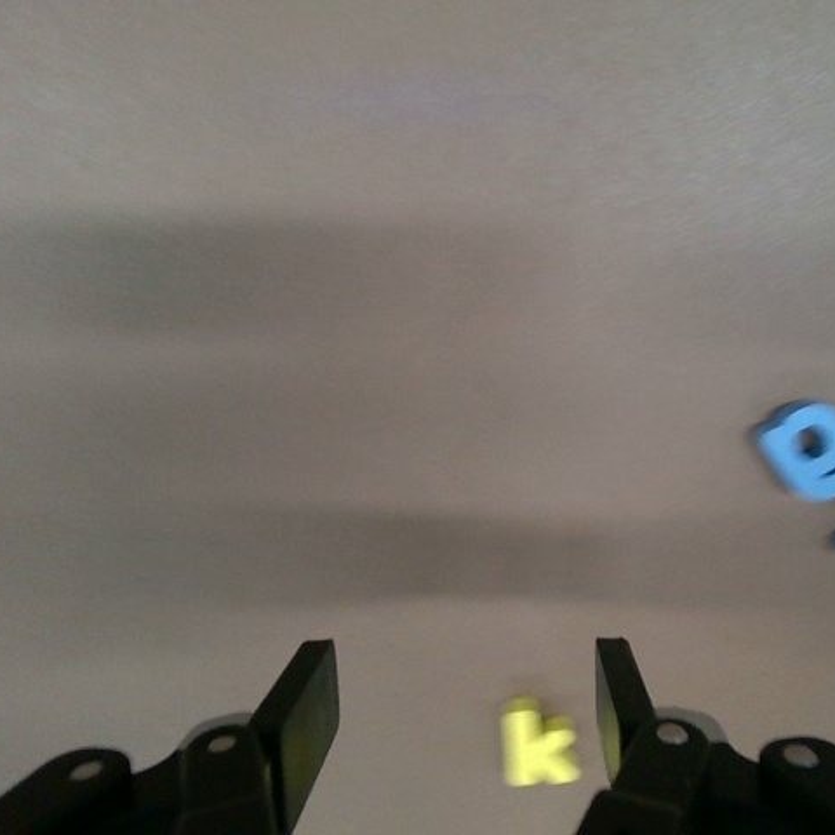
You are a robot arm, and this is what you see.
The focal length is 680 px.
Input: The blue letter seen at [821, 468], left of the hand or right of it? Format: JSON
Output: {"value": "right"}
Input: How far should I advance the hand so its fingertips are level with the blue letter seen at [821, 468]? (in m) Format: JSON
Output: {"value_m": 0.054}
